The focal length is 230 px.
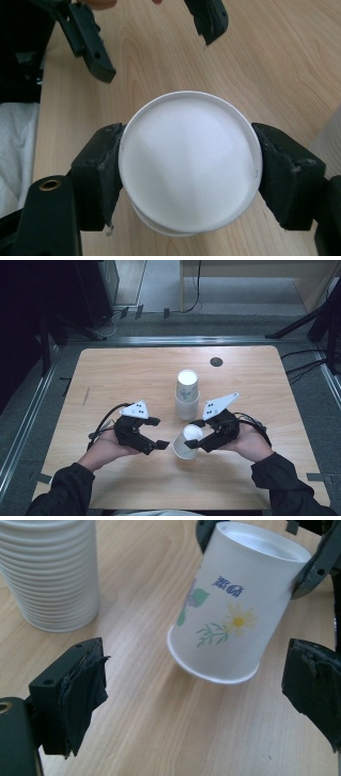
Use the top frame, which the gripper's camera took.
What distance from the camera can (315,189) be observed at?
7.1 cm

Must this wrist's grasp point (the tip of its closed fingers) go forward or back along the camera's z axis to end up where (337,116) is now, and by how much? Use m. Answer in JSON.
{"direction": "forward", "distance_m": 0.045}

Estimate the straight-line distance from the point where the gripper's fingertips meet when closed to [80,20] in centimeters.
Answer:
8.7

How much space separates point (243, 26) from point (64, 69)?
0.248 metres

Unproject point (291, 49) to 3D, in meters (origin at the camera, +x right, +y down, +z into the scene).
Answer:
(0.143, -0.093, 0.274)

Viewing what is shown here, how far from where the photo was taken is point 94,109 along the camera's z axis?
10.65 inches

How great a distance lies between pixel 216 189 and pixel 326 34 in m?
0.291

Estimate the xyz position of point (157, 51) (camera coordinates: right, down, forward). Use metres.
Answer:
(-0.018, -0.101, 0.305)

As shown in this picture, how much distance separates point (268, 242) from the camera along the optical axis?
0.177 m

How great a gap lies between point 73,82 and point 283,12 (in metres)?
0.294

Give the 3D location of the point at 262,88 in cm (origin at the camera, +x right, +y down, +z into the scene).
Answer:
(9.9, -4.2, 25.1)

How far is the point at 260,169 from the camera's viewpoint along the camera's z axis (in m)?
0.084

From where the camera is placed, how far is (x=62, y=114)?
10.76 inches

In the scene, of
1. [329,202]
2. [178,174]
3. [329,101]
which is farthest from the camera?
[329,101]

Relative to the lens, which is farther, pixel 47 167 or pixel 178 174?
pixel 47 167

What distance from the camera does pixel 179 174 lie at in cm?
8.6

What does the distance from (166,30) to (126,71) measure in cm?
8.9

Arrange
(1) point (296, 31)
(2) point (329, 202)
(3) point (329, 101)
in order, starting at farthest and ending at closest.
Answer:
1. (1) point (296, 31)
2. (3) point (329, 101)
3. (2) point (329, 202)

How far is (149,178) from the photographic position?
0.085 meters

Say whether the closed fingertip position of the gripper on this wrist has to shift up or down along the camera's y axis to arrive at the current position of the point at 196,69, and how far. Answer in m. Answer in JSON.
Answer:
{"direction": "up", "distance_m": 0.078}

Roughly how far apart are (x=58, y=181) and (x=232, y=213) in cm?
5.8

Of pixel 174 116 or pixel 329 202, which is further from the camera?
pixel 174 116

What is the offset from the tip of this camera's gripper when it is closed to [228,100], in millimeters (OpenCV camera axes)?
(55, -38, 137)

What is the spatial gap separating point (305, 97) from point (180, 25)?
7.53 inches

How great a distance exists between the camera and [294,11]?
308mm

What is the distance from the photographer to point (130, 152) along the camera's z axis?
8.8 cm
